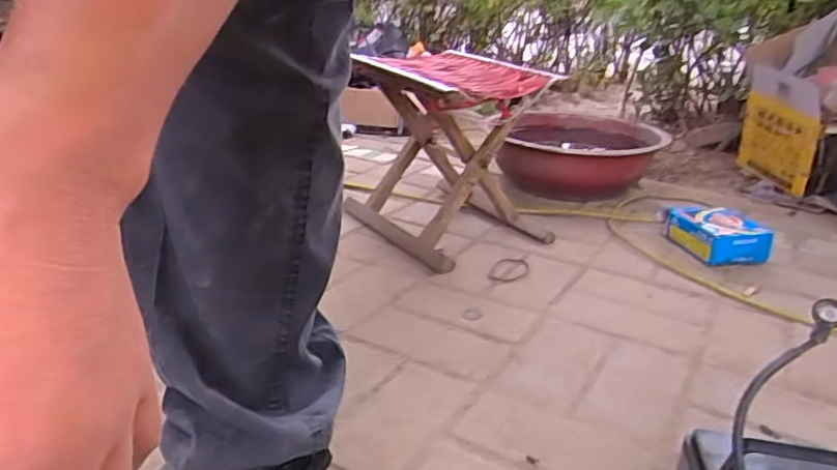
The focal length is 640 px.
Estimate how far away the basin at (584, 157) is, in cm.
134.9
